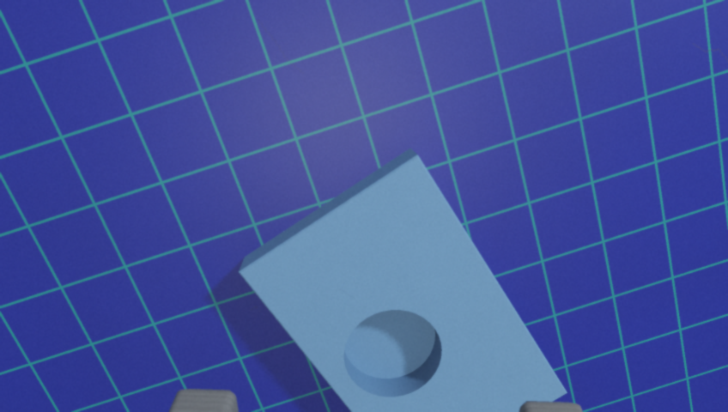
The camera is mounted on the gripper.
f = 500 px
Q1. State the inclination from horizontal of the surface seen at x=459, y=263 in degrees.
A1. approx. 0°

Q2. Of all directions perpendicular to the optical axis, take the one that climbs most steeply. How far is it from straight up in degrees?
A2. approx. 74°

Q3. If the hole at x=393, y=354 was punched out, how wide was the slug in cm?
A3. approx. 3 cm

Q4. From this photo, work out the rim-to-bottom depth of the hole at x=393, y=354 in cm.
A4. approx. 1 cm

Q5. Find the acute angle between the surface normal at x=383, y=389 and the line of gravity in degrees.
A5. approx. 90°

